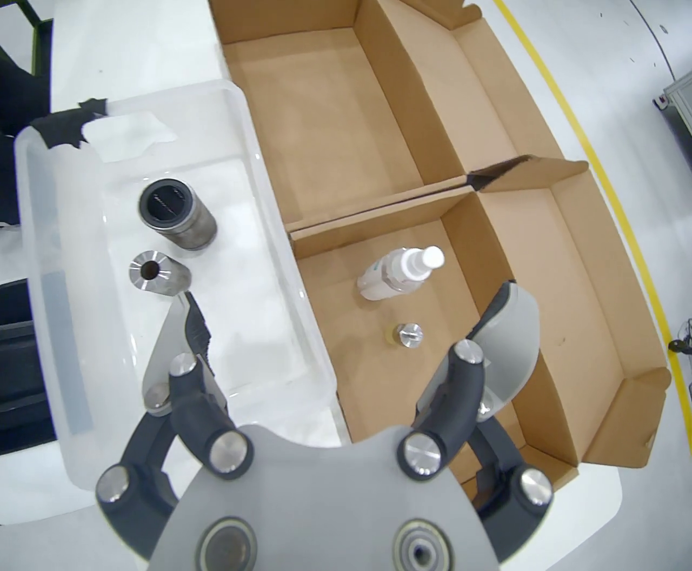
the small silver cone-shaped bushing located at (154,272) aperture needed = 1.4 inches.
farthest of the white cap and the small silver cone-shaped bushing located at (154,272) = The small silver cone-shaped bushing.
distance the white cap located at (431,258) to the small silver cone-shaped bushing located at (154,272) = 9.7 inches.
